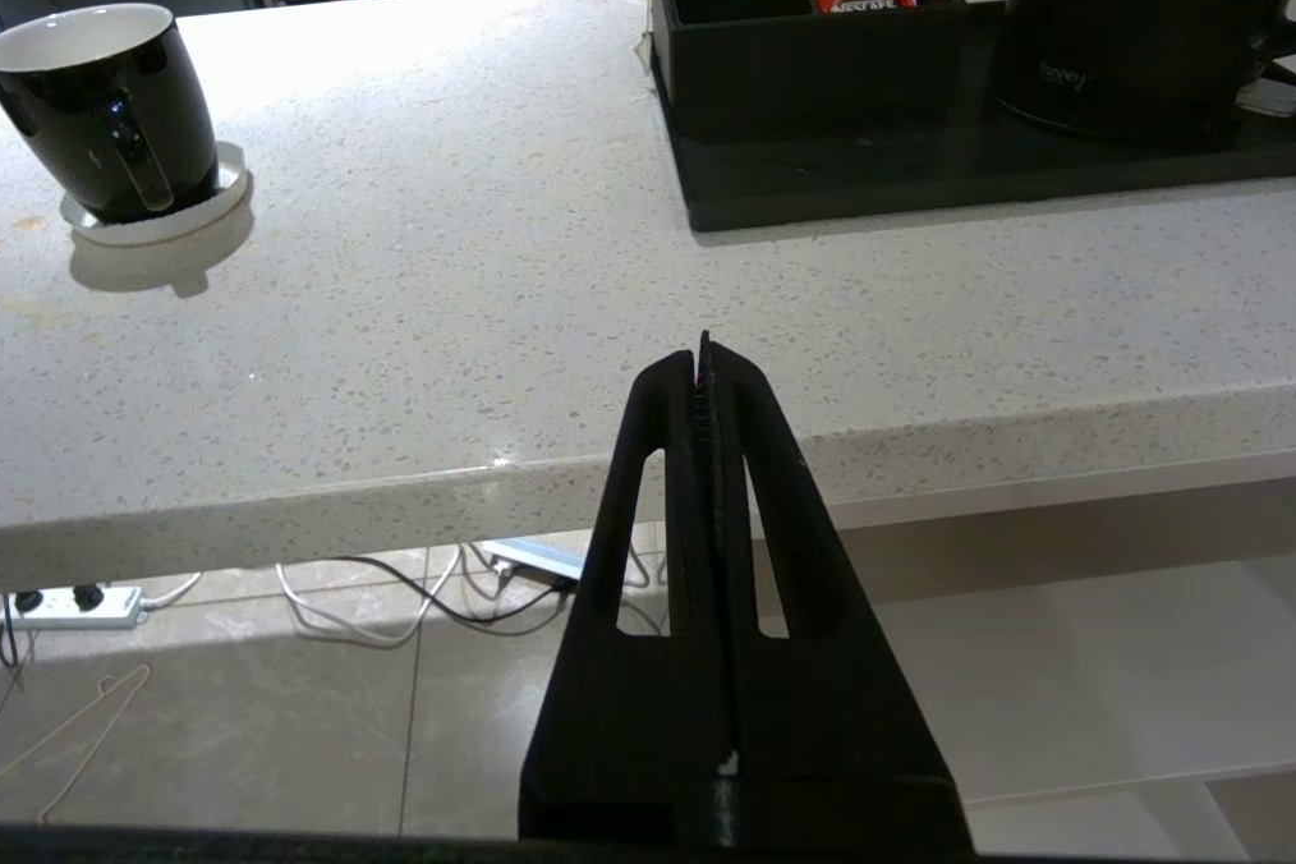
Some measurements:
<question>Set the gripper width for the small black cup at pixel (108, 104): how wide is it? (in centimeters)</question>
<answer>About 8.1 cm, judging by the image.</answer>
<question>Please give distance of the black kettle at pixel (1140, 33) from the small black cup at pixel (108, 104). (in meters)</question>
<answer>Approximately 0.481 m.</answer>
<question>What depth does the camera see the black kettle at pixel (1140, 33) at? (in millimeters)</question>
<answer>About 388 mm from the camera.</answer>
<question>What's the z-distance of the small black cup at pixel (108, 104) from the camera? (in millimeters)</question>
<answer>Roughly 374 mm from the viewpoint.</answer>
